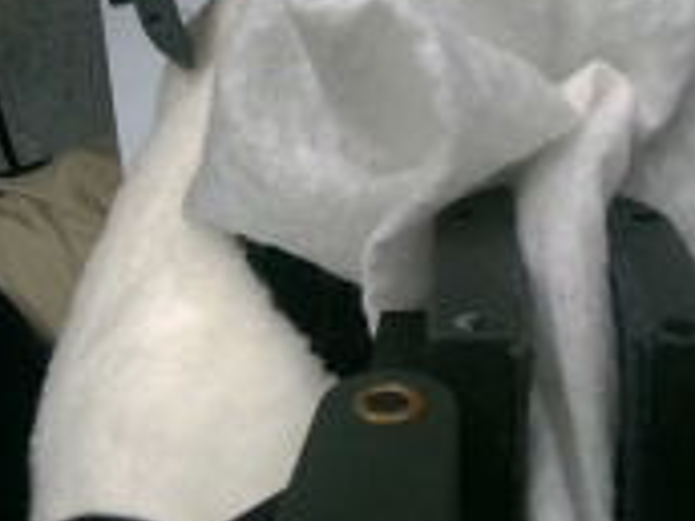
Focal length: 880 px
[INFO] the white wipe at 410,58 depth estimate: 94 millimetres
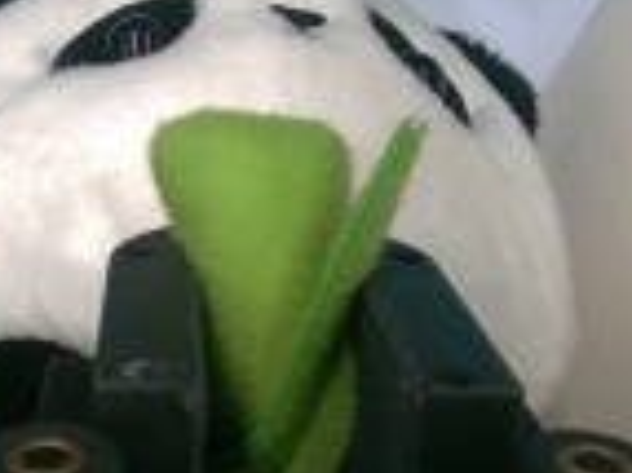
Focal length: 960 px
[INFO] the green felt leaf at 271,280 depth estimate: 93 millimetres
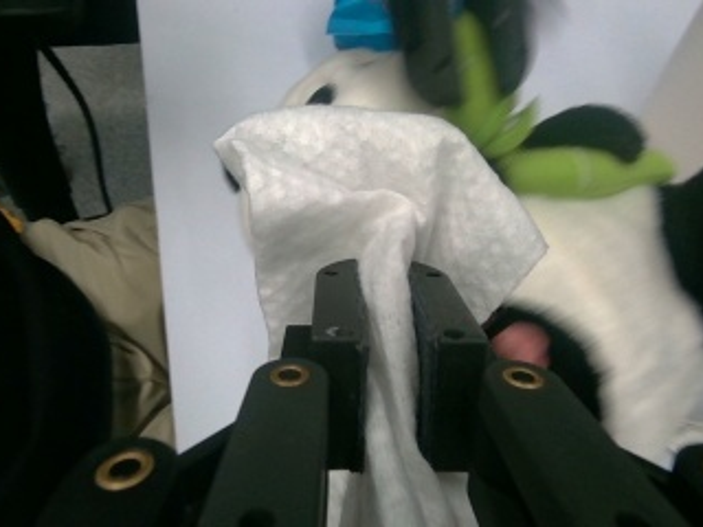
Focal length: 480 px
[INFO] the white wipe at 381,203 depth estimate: 109 millimetres
